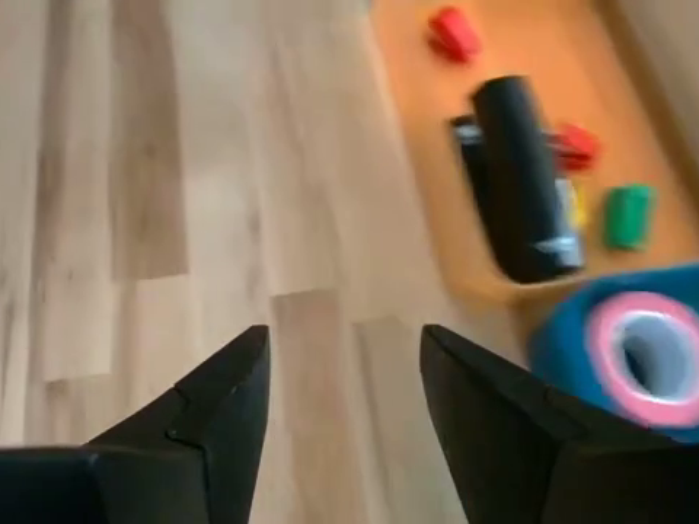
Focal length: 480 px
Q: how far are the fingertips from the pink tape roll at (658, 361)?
0.201 metres

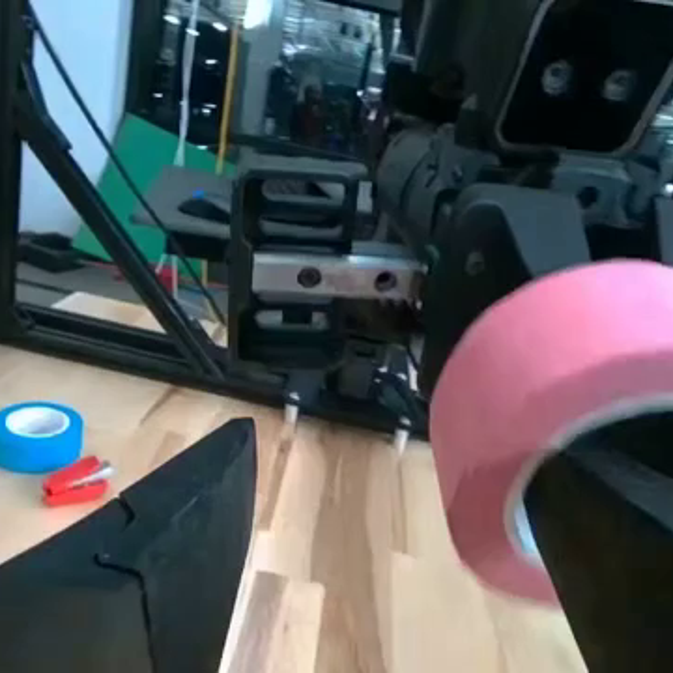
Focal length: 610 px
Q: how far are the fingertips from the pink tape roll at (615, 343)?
0.041 metres

